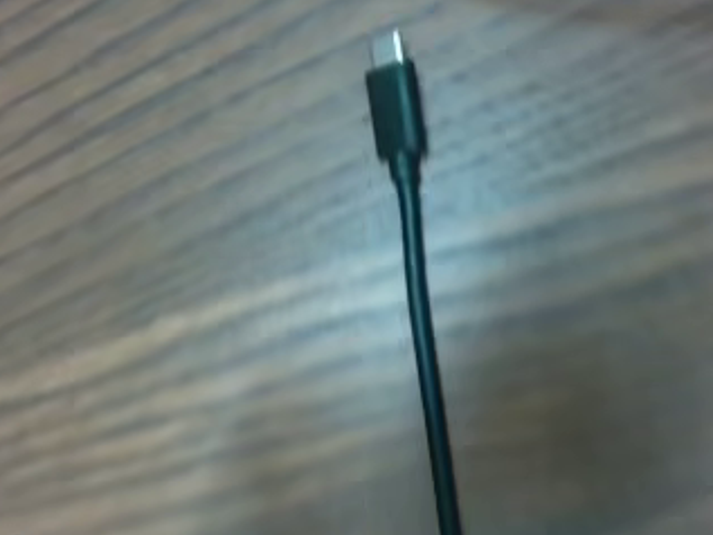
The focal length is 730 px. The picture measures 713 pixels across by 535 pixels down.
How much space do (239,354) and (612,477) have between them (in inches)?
3.59

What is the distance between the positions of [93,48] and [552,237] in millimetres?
124

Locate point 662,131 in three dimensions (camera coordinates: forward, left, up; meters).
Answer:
(0.165, -0.069, 0.030)

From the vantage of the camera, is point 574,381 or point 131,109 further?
point 131,109

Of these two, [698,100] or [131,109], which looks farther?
[131,109]

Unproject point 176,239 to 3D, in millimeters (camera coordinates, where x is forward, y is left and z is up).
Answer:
(182, 45, 7)

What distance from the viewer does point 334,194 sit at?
0.176 meters

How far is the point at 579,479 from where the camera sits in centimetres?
16.2

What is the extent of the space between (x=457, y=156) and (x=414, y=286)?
0.032m

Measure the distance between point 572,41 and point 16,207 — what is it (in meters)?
0.143

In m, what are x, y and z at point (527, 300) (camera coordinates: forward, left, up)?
(0.167, -0.039, -0.008)

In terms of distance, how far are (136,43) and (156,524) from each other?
0.121m

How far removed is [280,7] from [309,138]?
0.110ft

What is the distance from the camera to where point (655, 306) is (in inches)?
6.39

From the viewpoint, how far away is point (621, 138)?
0.166 metres

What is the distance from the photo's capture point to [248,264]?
0.178m

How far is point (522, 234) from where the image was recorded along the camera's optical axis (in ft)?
0.552

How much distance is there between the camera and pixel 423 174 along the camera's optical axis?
173 millimetres

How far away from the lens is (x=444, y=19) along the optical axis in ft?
0.575

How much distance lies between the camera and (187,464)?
17.7 centimetres
